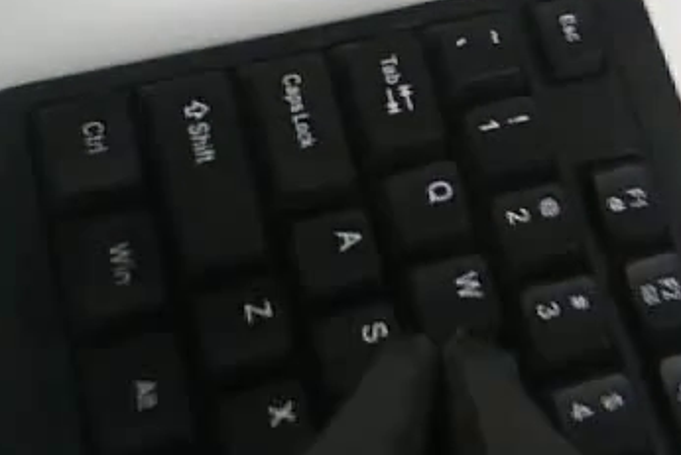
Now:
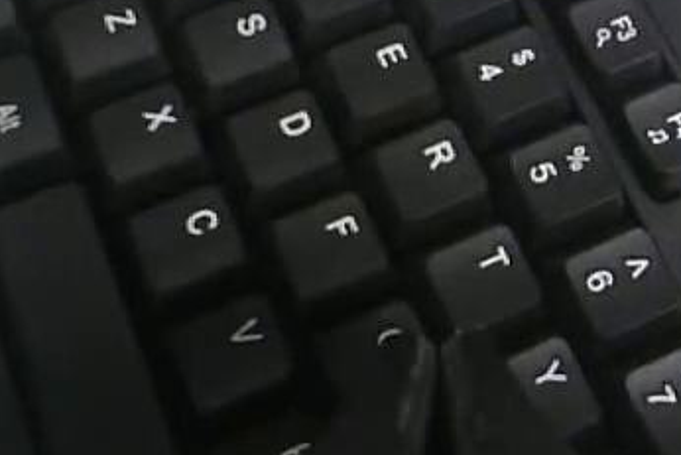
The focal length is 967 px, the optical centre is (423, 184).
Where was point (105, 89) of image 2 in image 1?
[236, 379]
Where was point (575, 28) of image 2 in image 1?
[667, 386]
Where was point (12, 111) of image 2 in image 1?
[150, 389]
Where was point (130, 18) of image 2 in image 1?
[268, 312]
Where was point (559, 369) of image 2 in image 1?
out of view
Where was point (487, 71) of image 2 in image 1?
[583, 416]
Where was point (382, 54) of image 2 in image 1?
hidden
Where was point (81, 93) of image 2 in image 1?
[214, 381]
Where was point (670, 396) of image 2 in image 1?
out of view
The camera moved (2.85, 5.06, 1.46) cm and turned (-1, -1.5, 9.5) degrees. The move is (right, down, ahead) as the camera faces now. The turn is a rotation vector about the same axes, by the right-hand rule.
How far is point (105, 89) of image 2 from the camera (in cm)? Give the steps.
Match in image 1: (236, 379)
Lens distortion: small
Corrected for the turn = (236, 379) rotated by (1, 1.5, -9.5) degrees = (296, 387)
Shift in y = 387 - 89 = 298 px
Pixels from centre = 387 - 184 = 203 px
Depth = (focal length * move down - pixels from centre * move ahead) / shift = (967 * 5.06 - 203 * 1.46) / 298 = (4893.02 - 296.38) / 298 = 4596.64 / 298 = 15.4 cm
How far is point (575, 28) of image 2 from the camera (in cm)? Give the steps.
Match in image 1: (667, 386)
Lens distortion: small
Corrected for the turn = (667, 386) rotated by (1, 1.5, -9.5) degrees = (722, 325)
Shift in y = 325 - 28 = 297 px
Pixels from centre = 325 - 184 = 141 px
Depth = (focal length * move down - pixels from centre * move ahead) / shift = (967 * 5.06 - 141 * 1.46) / 297 = (4893.02 - 205.86) / 297 = 4687.16 / 297 = 15.8 cm
